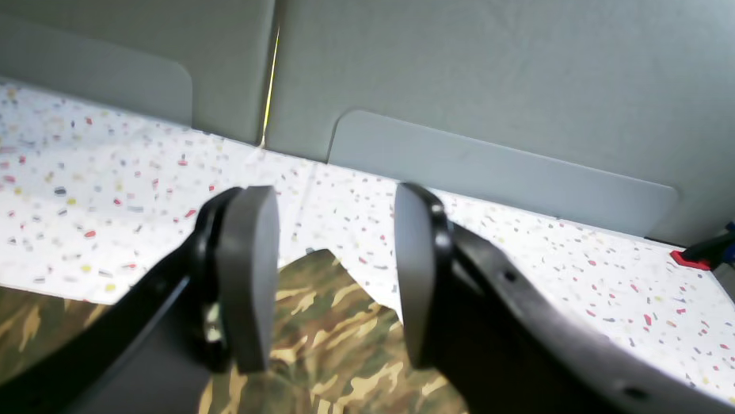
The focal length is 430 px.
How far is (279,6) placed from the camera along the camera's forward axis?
1.872 feet

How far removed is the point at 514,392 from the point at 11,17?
0.776 meters

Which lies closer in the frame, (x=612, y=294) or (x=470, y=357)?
(x=470, y=357)

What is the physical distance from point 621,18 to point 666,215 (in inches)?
13.70

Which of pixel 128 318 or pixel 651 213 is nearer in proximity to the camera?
pixel 128 318

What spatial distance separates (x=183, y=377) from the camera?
77 millimetres

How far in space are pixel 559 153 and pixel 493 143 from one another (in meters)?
0.102

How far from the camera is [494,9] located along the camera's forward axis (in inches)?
22.68

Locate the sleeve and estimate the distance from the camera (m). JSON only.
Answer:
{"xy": [331, 404], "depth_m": 0.398}

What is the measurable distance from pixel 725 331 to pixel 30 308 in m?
0.849

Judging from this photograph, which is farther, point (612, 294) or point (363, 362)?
point (612, 294)

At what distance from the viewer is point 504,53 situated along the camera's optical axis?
1.991ft

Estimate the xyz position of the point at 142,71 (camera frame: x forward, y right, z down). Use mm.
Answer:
(614, -328, -197)

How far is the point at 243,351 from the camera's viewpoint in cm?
9.0

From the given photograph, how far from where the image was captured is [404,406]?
422 mm

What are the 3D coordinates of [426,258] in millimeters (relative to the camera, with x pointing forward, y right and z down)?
(92, 12, 11)

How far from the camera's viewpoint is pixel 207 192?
0.577 meters

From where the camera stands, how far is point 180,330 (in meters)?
0.075
